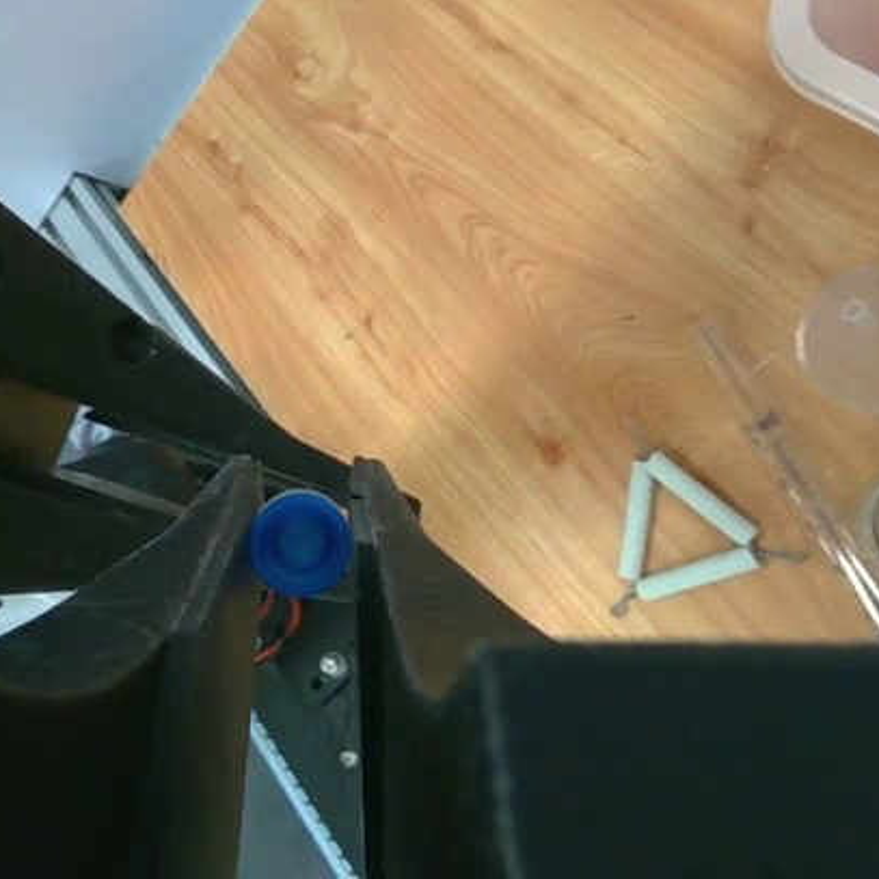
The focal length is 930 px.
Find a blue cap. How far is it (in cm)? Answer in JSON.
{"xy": [299, 528], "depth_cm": 12.2}
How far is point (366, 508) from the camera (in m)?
0.114
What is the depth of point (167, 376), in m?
0.159
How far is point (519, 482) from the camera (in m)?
0.473
